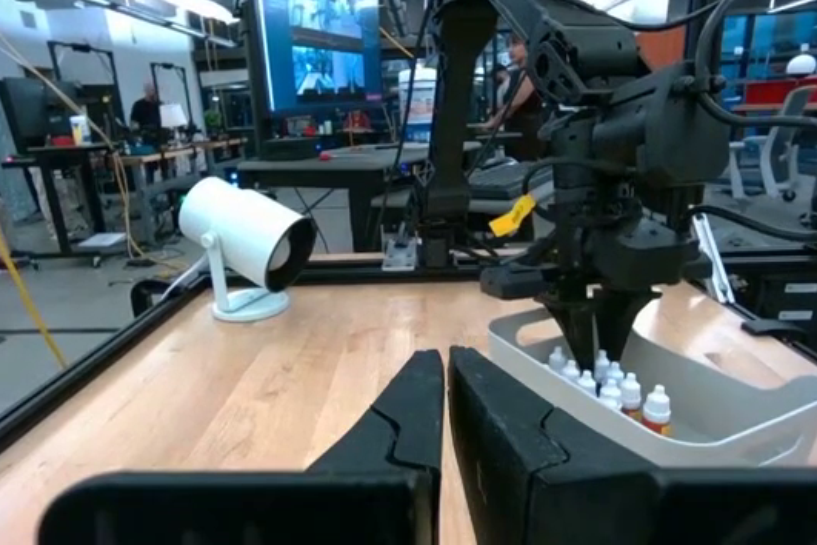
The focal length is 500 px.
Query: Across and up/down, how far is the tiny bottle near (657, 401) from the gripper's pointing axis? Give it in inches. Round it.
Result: Right 7 in / down 6 in.
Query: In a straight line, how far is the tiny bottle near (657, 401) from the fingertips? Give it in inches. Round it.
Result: 12 in.
